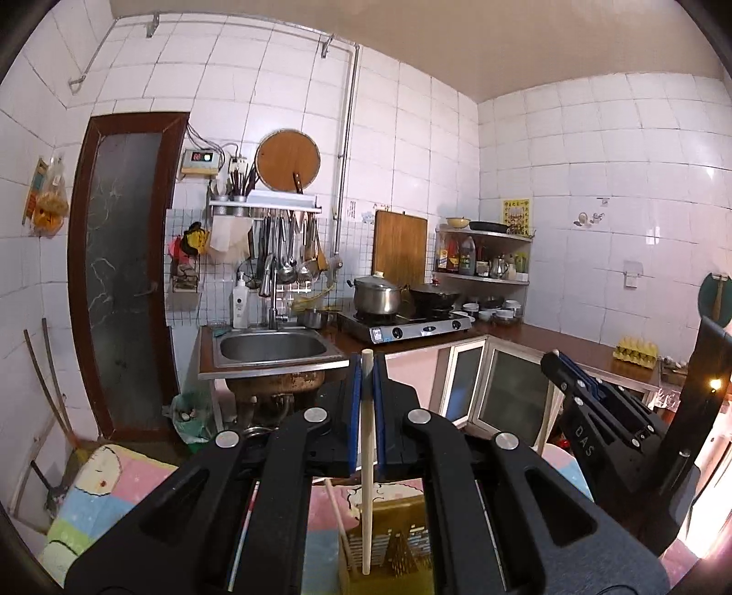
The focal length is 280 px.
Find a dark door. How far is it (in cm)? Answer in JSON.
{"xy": [124, 274], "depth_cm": 103.8}
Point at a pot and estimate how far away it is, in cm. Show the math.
Location: (377, 297)
Endpoints: (354, 301), (400, 288)
Size in pixels = sqrt((400 - 354)^2 + (301 - 288)^2) = 48 px
Actual size ≈ 23.7 cm
Depth = focal length * actual size / size in pixels = 280 * 23.7 / 48 = 138.2 cm
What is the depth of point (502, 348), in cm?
148.0
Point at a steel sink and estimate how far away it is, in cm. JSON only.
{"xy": [271, 348], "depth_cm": 113.1}
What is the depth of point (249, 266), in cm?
134.9
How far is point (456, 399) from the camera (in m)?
1.55
